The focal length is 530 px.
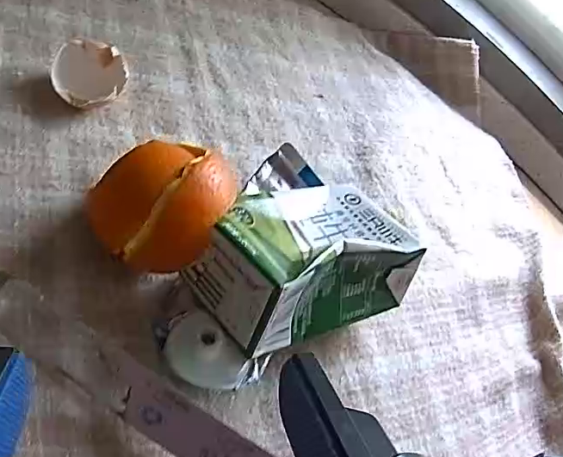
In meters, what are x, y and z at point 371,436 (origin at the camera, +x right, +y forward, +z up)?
(0.017, 0.086, -0.035)

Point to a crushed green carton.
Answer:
[309,269]

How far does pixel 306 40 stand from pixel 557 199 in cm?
37.3

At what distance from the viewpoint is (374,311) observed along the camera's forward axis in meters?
0.270

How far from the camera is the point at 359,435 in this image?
0.085 m

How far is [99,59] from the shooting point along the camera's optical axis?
0.271 metres

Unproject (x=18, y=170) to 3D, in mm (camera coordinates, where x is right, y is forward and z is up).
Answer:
(-128, 237, 29)

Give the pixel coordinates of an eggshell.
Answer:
[88, 73]

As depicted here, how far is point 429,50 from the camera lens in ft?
1.703

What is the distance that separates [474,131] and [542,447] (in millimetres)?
306

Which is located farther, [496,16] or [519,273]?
[496,16]

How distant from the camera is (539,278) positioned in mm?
397

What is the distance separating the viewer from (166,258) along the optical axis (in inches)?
8.75

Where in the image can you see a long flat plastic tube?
[149, 416]

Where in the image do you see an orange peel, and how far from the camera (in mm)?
[163,215], 212 mm

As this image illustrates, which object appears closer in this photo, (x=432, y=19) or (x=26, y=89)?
(x=26, y=89)

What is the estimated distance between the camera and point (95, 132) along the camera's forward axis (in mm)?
275

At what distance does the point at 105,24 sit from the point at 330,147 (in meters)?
0.178

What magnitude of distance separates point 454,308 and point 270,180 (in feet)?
0.494

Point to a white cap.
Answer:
(207, 350)

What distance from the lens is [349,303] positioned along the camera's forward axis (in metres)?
0.254
